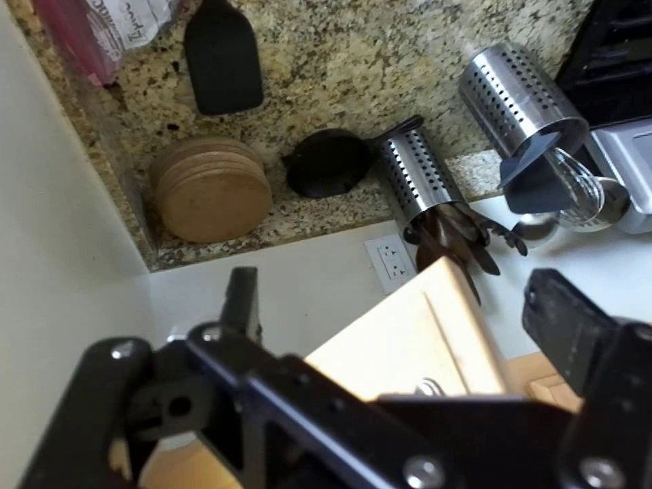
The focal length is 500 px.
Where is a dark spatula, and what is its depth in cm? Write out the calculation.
Position in the image: (221, 55)
Edges: (187, 61), (256, 50)
Apparent span = √((256 − 187)² + (61 − 50)²) = 70 px
Physical span ≈ 9.3 cm
Depth = focal length × physical span / apparent span = 500 × 9.3 / 70 = 66.4 cm
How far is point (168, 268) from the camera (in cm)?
87.1
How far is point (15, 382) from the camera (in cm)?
32.7
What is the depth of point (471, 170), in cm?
97.8
